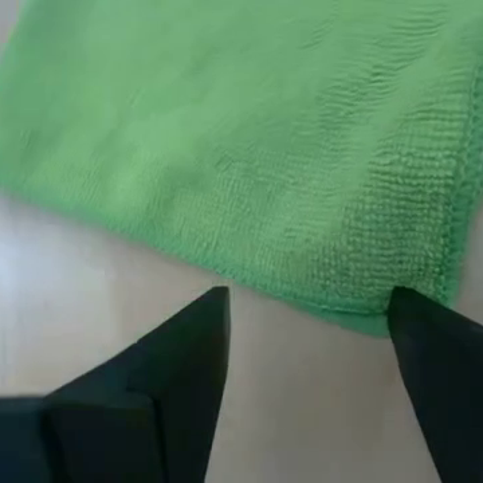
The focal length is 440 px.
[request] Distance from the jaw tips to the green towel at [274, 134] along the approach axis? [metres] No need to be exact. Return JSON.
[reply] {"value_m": 0.04}
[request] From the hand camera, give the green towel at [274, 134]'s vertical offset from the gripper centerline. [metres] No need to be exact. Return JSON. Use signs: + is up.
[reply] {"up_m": 0.04}
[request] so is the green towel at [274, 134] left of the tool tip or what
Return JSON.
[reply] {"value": true}
